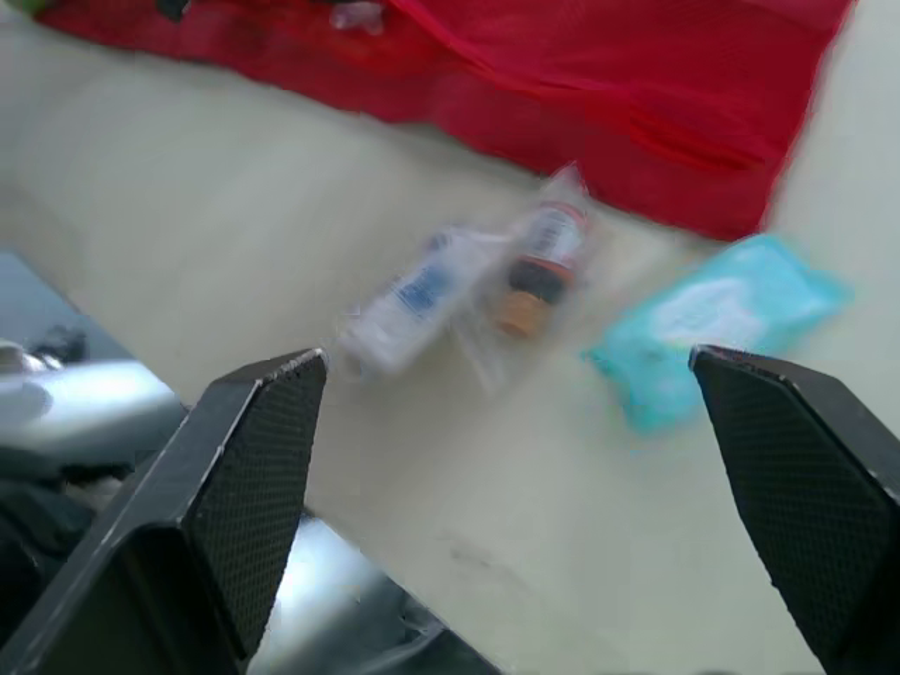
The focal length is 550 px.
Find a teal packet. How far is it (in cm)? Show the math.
Location: (751, 298)
Edge pixels: (618, 392), (803, 264)
Apparent size = √((803 - 618)² + (392 - 264)²) = 225 px
Physical size ≈ 8.1 cm
Distance = focal length × physical size / apparent size = 550 × 8.1 / 225 = 19.8 cm
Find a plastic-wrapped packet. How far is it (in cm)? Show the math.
Location: (516, 305)
Edge pixels: (505, 261), (569, 301)
Apparent size = √((569 - 505)² + (301 - 261)²) = 75 px
Physical size ≈ 3.1 cm
Distance = focal length × physical size / apparent size = 550 × 3.1 / 75 = 22.7 cm
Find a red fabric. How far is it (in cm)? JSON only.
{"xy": [677, 99], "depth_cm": 24.0}
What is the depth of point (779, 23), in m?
0.23
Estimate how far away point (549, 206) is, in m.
0.24
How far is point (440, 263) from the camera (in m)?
0.23
